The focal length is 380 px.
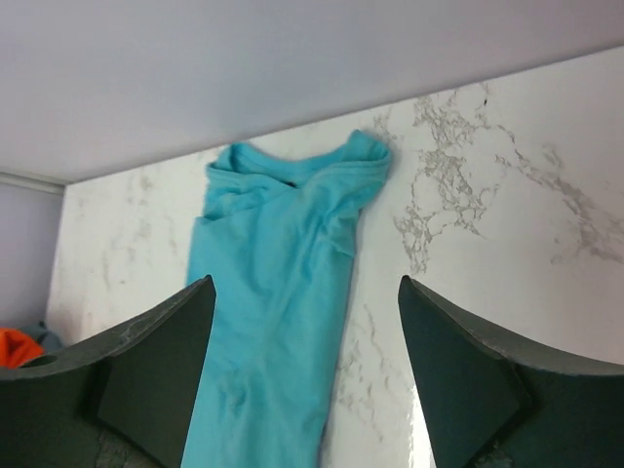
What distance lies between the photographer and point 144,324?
9.7 cm

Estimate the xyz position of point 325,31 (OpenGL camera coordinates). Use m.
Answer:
(0.009, 0.125, -0.234)

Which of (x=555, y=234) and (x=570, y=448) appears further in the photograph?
(x=555, y=234)

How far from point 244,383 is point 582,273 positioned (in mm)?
289

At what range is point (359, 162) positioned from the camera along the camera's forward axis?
0.983 ft

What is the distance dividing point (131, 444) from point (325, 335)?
0.773 feet

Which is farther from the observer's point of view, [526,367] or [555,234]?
[555,234]

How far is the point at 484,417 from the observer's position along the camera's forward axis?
0.250ft

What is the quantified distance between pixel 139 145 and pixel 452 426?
1.645 feet

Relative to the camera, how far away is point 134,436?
0.081m

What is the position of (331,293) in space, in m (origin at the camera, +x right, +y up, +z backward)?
(0.017, -0.047, -0.305)

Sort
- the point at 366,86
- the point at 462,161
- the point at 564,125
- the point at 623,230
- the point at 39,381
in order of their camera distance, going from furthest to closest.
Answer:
the point at 366,86 → the point at 462,161 → the point at 564,125 → the point at 623,230 → the point at 39,381

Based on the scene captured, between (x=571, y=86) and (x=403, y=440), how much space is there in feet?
0.842

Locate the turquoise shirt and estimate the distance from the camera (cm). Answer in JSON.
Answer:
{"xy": [283, 283], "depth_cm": 33.9}

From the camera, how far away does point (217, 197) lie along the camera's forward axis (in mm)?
422

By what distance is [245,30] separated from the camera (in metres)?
0.240

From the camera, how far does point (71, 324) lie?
64.2 centimetres

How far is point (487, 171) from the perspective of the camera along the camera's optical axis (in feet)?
0.840
